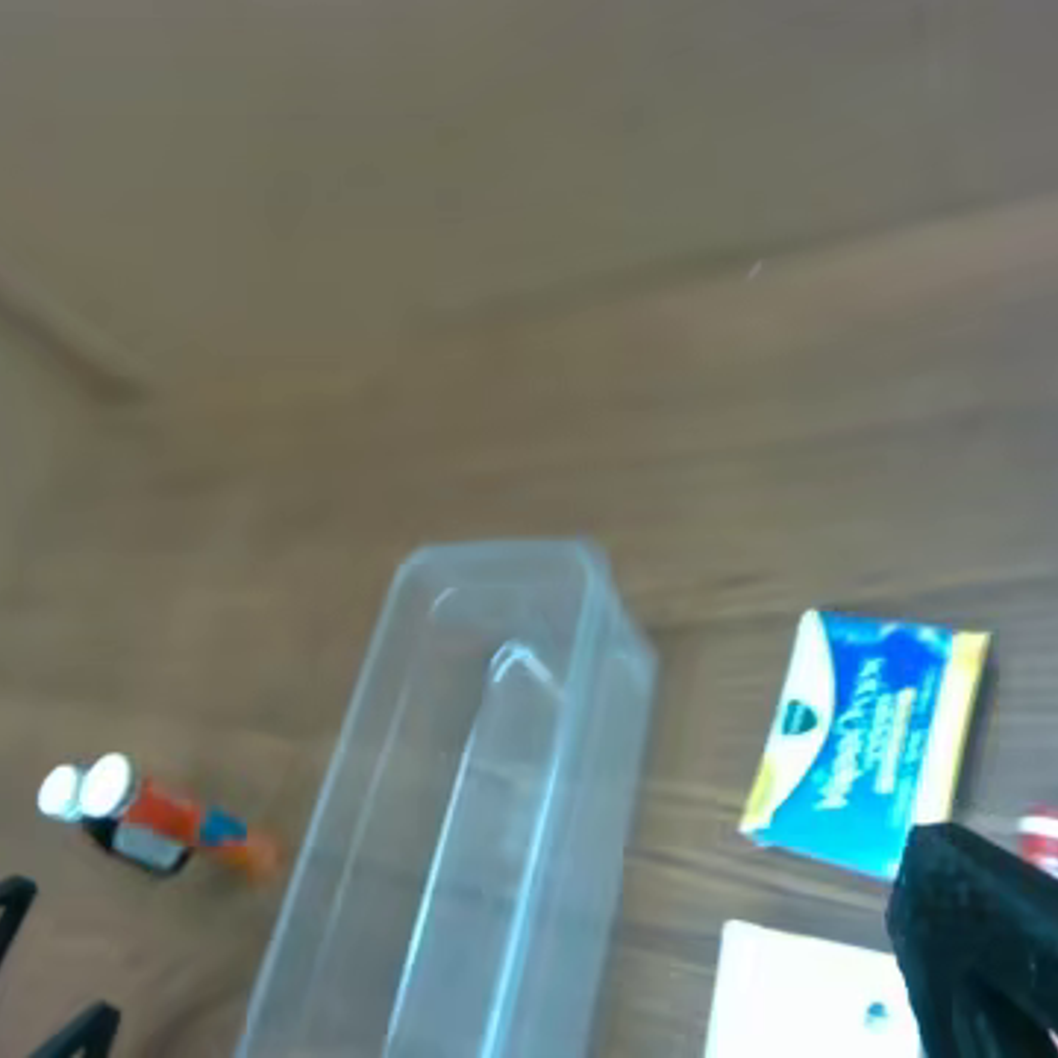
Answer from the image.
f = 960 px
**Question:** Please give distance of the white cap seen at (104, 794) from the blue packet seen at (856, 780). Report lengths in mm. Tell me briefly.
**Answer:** Just about 387 mm.

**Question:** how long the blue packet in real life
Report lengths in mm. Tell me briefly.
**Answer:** Around 114 mm long.

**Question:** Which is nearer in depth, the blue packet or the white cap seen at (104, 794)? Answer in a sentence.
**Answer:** The blue packet sits closer.

